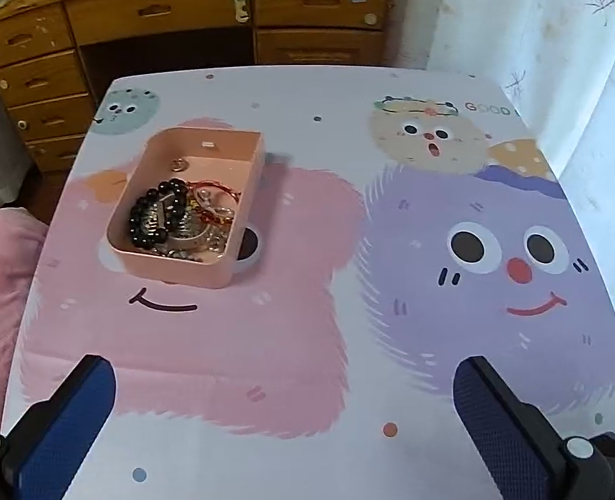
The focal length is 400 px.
Give me the range from the camera to the small cartoon-print table at column 282, row 490.
The camera is 28.3 cm from the small cartoon-print table at column 282, row 490.
What's farther from the viewpoint: the pink open box at column 151, row 270 or the wooden desk at column 184, row 4?
The wooden desk is deeper.
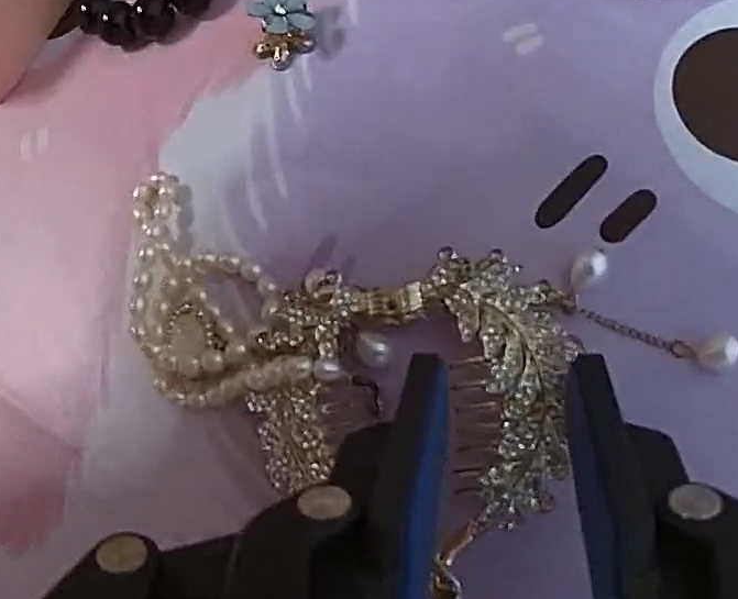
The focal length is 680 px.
Give me the range from the camera to the flower earring at column 284, row 20.
The camera is 18.0 cm from the flower earring at column 284, row 20.
What's farther from the viewpoint: the surface at column 184, row 356 or the rhinestone hair comb at column 493, row 377?
The surface at column 184, row 356 is deeper.
